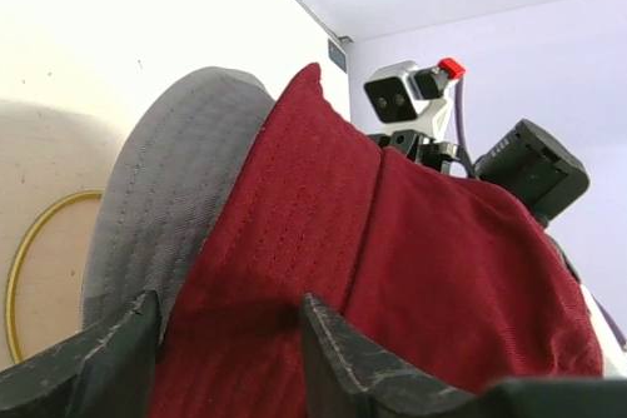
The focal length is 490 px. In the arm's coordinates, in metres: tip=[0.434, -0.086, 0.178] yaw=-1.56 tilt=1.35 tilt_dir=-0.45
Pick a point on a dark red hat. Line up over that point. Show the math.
Dark red hat: pixel (432, 259)
Where the gripper would land: (228, 304)
Offset right in the picture ≈ 0.048 m
Offset up in the picture ≈ 0.016 m
Picture right, in the arm's axes = (cos(yaw), sin(yaw)) = (cos(-1.56), sin(-1.56)) = (0.011, -1.000)
Picture up, in the arm's axes = (-sin(yaw), cos(yaw)) = (1.000, 0.011)
Move = offset right × picture right + offset up × picture up = 0.048 × (0.011, -1.000) + 0.016 × (1.000, 0.011) = (0.017, -0.048) m
Goal = tip + move = (0.434, -0.086) + (0.017, -0.048) = (0.451, -0.134) m
Distance to move = √(0.017² + (-0.048)²) = 0.051 m
Lined up before the move (within 0.02 m)? 0.051 ≥ 0.02, so no
